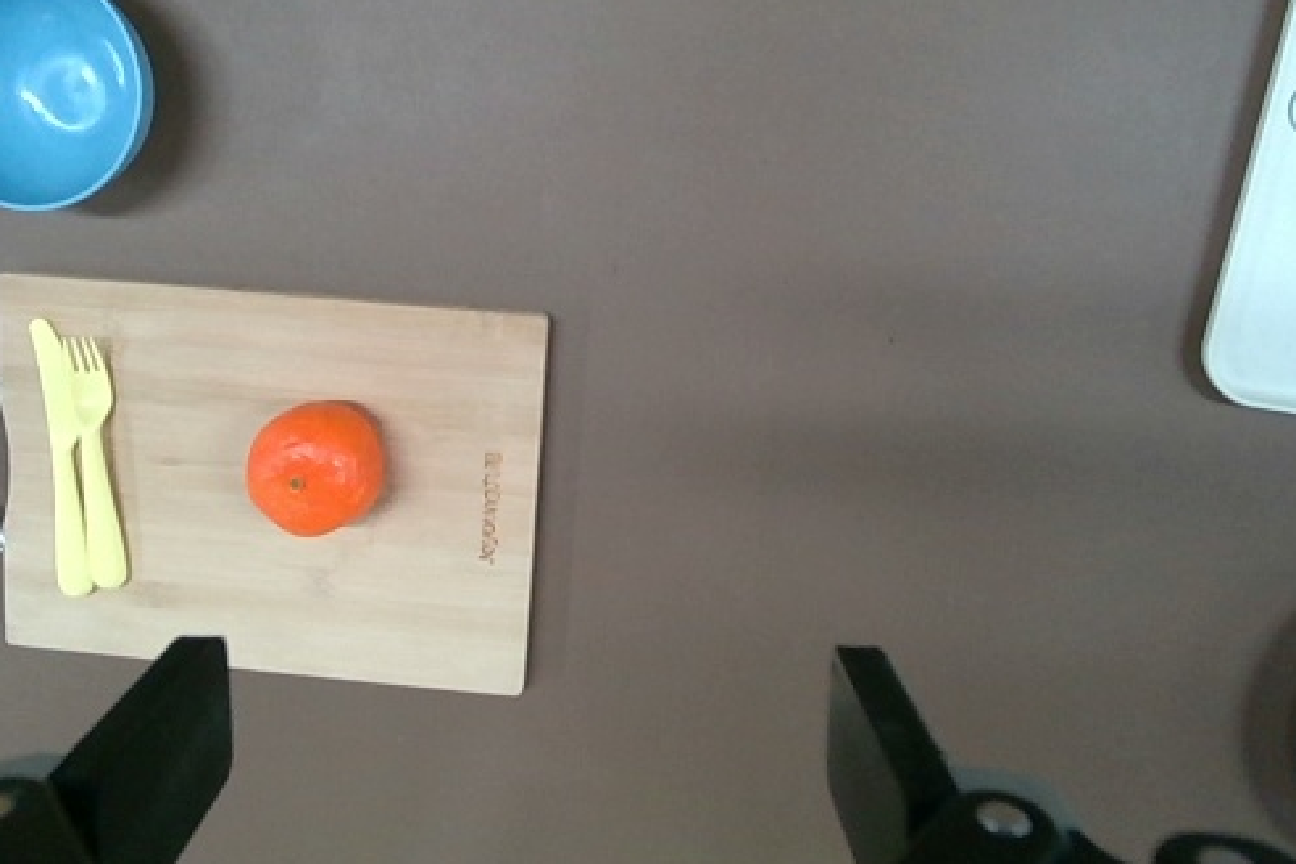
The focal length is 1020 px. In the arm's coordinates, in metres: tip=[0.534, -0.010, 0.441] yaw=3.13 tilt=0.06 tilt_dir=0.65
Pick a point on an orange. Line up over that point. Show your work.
Orange: pixel (314, 462)
Where the gripper would land: (612, 330)
Gap right in the picture ~ -0.161 m
Gap up in the picture ~ -0.061 m
Picture right, in the arm's axes = (cos(yaw), sin(yaw)) = (cos(3.13), sin(3.13)) = (-1.000, 0.012)
Picture up, in the arm's axes = (-sin(yaw), cos(yaw)) = (-0.012, -1.000)
Move = gap right * picture right + gap up * picture up = -0.161 * (-1.000, 0.012) + (-0.061) * (-0.012, -1.000) = (0.162, 0.059) m
Target = tip + move = (0.534, -0.010) + (0.162, 0.059) = (0.696, 0.049) m
Distance to move = sqrt(0.162**2 + 0.059**2) = 0.172 m
Lined up to begin with (within 0.02 m)? 0.172 >= 0.02, so no
